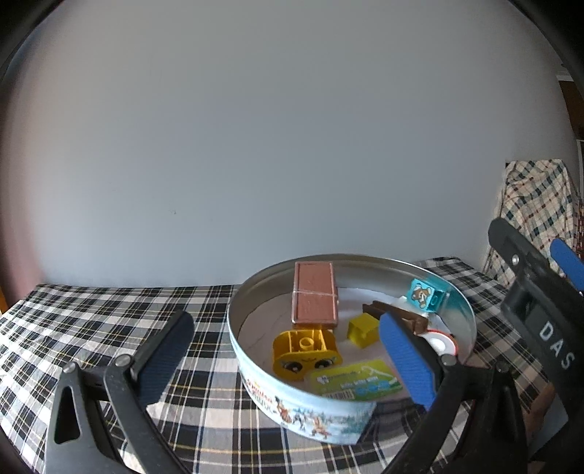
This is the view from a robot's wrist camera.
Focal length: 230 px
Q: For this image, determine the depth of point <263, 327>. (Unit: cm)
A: That's 26.3cm.
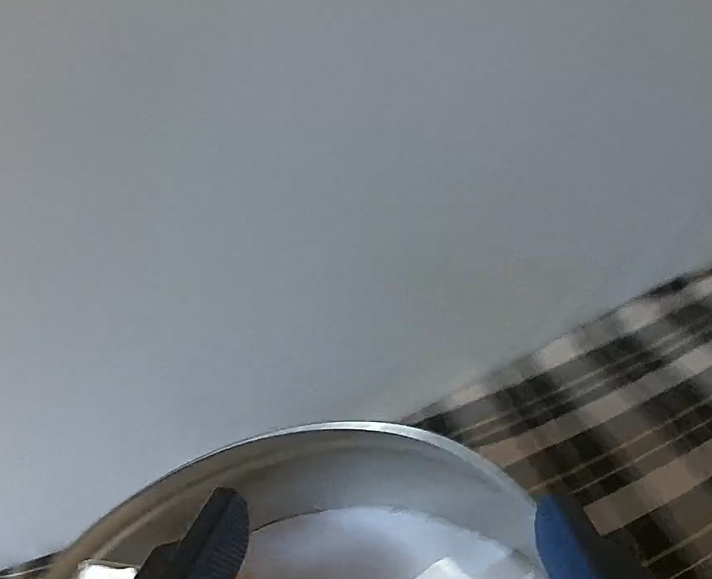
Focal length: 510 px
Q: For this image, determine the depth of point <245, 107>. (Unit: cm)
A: That's 28.0cm.
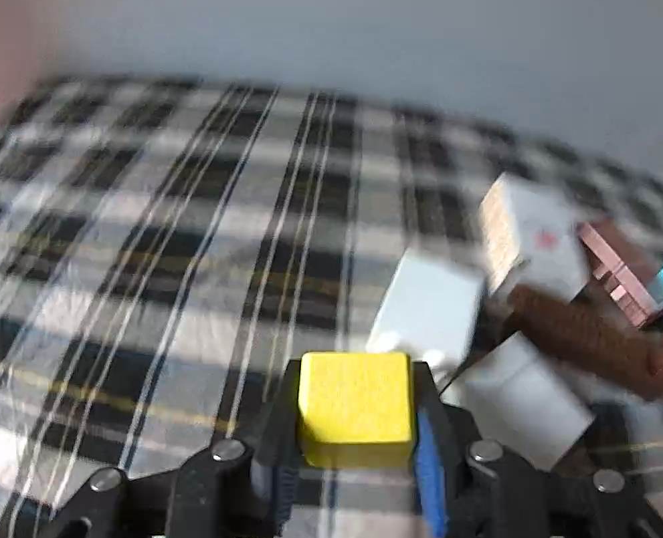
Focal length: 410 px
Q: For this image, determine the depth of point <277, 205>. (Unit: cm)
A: That's 21.3cm.
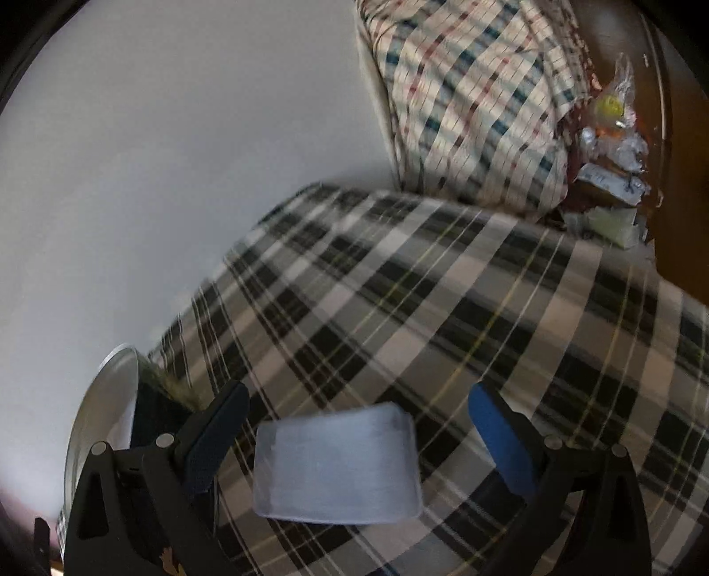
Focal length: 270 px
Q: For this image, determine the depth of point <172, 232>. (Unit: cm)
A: That's 28.7cm.
